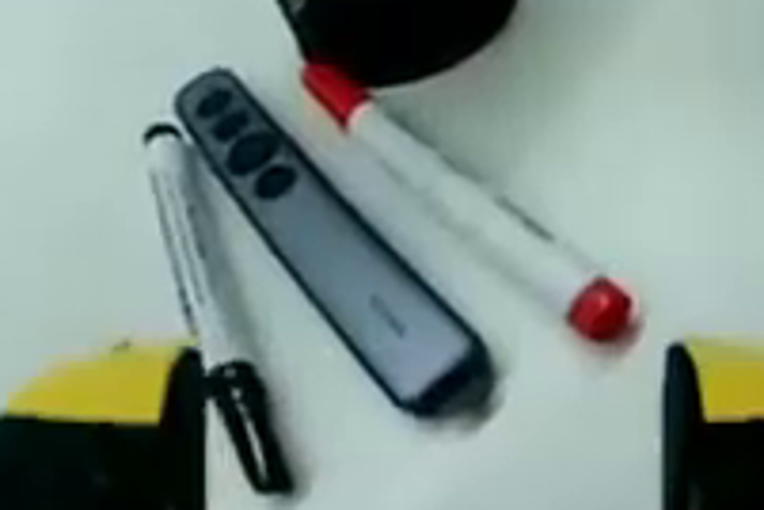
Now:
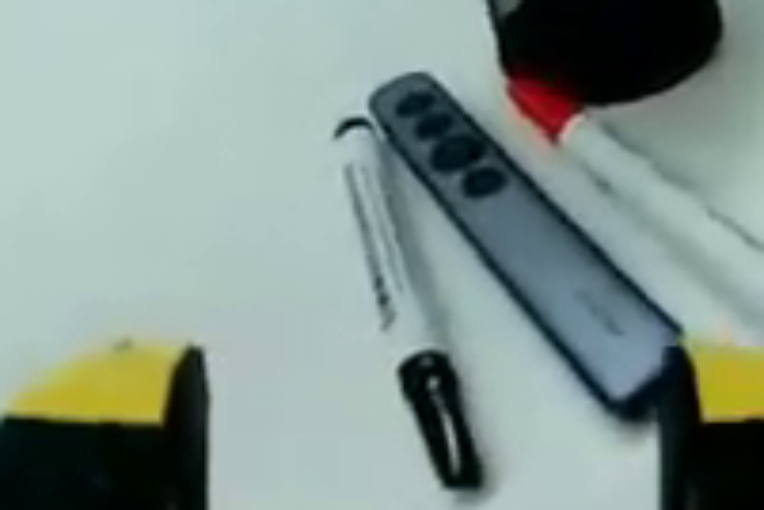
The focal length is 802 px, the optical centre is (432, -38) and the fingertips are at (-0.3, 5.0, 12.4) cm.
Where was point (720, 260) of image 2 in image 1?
[506, 251]
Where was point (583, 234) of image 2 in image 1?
[373, 230]
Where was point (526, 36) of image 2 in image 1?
[320, 21]
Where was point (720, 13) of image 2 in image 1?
out of view
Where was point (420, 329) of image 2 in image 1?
[223, 339]
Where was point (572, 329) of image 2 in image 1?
[363, 329]
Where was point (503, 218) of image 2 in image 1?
[295, 219]
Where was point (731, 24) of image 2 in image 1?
out of view
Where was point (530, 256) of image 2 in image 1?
[321, 257]
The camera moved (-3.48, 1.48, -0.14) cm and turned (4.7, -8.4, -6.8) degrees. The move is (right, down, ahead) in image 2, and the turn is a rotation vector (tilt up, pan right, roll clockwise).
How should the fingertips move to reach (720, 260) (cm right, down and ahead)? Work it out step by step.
Same point in image 1: (506, 251)
Lens distortion: too large to triangulate
Estimated depth: about 17.1 cm
Right of the camera: about 6.8 cm
Down from the camera: about 7.0 cm
Offset = (right, down, depth) - fingertips = (6.8, 7.0, 17.1) - (-0.3, 5.0, 12.4) = (7.1, 2.0, 4.7) cm
Between the fingers? no
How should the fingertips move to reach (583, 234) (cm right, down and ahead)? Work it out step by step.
Same point in image 1: (373, 230)
Lens distortion: too large to triangulate
Estimated depth: about 19.4 cm
Right of the camera: about 3.9 cm
Down from the camera: about 6.9 cm
Offset = (right, down, depth) - fingertips = (3.9, 6.9, 19.4) - (-0.3, 5.0, 12.4) = (4.2, 1.9, 7.0) cm
Between the fingers? no
